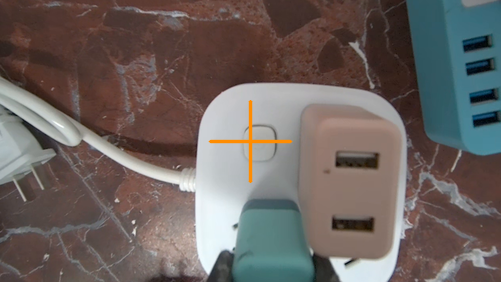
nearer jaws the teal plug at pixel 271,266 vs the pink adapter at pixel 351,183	The teal plug.
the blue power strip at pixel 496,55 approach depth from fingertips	5 cm.
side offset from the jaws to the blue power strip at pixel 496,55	Right by 10 cm.
